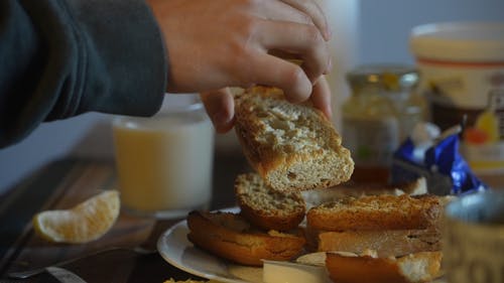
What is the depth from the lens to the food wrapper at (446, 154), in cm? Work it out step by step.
Edges: (405, 139), (486, 188)
Physical size across the view ≈ 7.4 cm
Apparent size = √((486 − 405)² + (188 − 139)²) = 95 px
Focal length ≈ 1160 px
Depth = focal length × physical size / apparent size = 1160 × 7.4 / 95 = 90.4 cm
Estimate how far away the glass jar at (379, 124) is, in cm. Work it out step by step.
Edges: (383, 64), (383, 184)
Physical size across the view ≈ 10.7 cm
Apparent size = 184 − 64 = 120 px
Depth = focal length × physical size / apparent size = 1160 × 10.7 / 120 = 103.4 cm
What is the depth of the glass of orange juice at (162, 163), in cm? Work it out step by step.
Edges: (168, 94), (167, 217)
Physical size across the view ≈ 10.0 cm
Apparent size = √((168 − 167)² + (217 − 94)²) = 123 px
Depth = focal length × physical size / apparent size = 1160 × 10.0 / 123 = 94.3 cm
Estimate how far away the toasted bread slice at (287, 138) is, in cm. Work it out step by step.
Edges: (243, 151), (349, 151)
Physical size across the view ≈ 6.8 cm
Apparent size = 349 − 243 = 106 px
Depth = focal length × physical size / apparent size = 1160 × 6.8 / 106 = 74.4 cm
